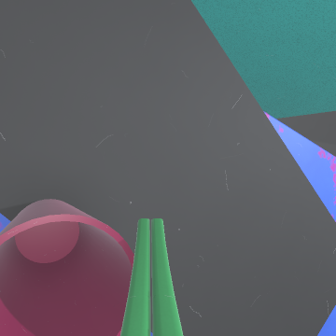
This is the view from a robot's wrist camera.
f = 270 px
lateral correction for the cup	left
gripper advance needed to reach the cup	0.9 in
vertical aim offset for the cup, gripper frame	2.5 in down
